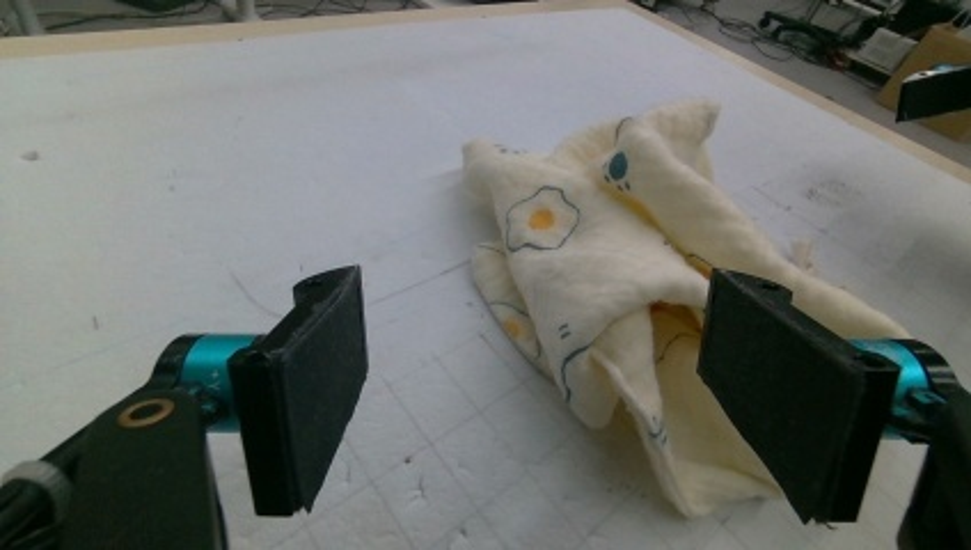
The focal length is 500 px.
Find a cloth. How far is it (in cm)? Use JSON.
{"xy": [619, 221], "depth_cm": 17.6}
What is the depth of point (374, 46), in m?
0.34
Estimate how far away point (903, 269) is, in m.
0.27
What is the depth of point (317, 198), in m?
0.22
